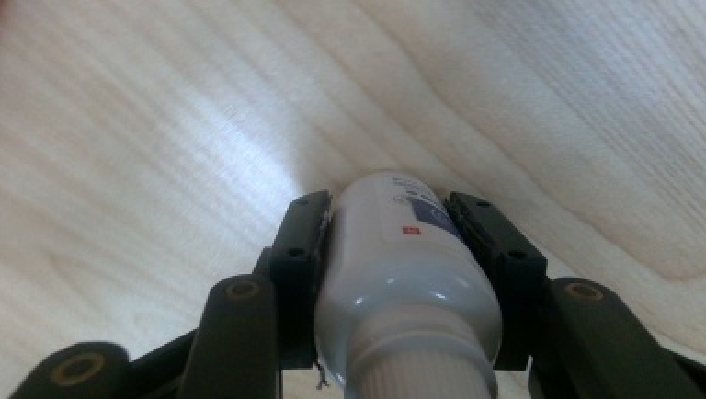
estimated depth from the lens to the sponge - Sponge not found
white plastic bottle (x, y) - (401,263)
